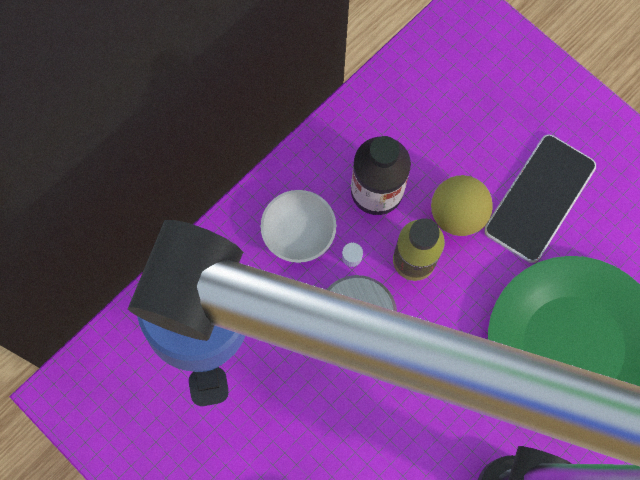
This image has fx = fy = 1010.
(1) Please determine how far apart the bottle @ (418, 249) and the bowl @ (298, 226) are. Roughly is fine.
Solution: about 16cm
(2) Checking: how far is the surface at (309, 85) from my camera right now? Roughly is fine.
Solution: about 173cm
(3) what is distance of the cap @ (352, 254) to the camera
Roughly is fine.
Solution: about 110cm
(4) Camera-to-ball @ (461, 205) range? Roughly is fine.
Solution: about 107cm
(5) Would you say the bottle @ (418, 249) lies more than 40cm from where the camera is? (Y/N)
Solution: Y
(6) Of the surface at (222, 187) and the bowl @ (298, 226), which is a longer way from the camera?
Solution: the surface at (222, 187)
